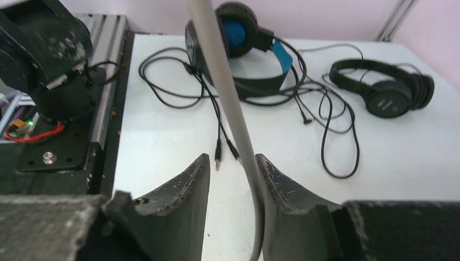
[INFO] the bulkier black headset seen at (401, 94) camera depth: 377 mm
[INFO] lateral correction for the bulkier black headset seen at (401, 94): 278 mm to the right
